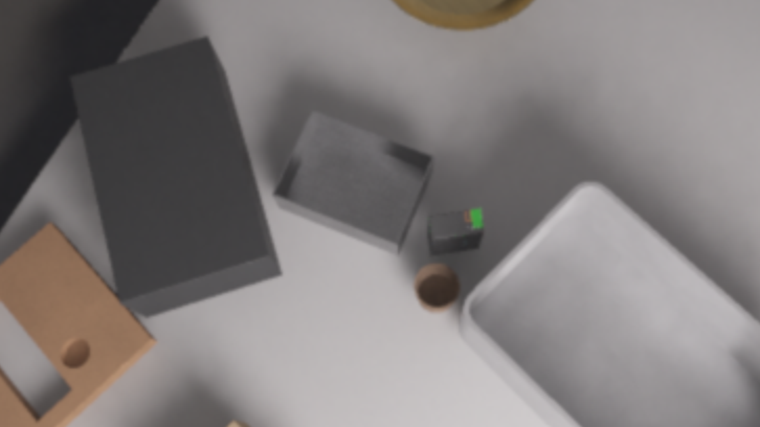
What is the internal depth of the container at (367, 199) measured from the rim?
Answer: approximately 0.051 m
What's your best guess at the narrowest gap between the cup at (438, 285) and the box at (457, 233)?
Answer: approximately 0.016 m
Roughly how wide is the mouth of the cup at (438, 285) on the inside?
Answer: approximately 0.041 m
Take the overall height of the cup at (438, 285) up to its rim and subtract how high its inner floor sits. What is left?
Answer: approximately 0.033 m
